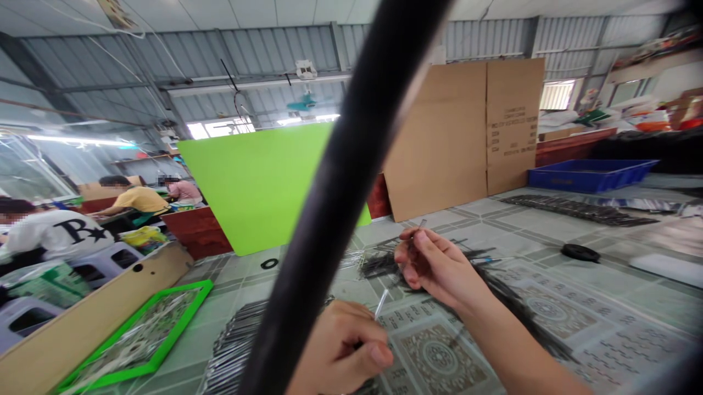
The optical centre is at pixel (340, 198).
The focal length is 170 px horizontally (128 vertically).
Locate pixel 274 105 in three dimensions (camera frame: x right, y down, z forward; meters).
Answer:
(-1.210, -2.266, 3.164)

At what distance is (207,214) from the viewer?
679 mm

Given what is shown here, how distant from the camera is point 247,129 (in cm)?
326.9

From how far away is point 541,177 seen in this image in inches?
38.55

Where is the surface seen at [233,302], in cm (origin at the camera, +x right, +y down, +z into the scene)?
(-30.3, 39.6, 49.1)

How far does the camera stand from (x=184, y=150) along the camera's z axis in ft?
1.936

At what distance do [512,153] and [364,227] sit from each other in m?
0.963

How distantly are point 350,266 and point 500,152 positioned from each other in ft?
3.540

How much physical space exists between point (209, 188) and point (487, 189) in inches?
53.77

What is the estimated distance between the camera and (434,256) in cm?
17.9

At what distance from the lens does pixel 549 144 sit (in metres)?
0.974

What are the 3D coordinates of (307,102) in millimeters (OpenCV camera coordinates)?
(-218, -849, 1147)

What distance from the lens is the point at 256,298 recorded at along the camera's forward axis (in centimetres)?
49.3

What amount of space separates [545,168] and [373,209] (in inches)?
42.19

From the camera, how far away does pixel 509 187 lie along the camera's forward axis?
1.013m

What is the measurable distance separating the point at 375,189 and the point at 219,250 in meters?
0.795

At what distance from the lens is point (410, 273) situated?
6.95 inches

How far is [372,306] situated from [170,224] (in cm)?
81.9
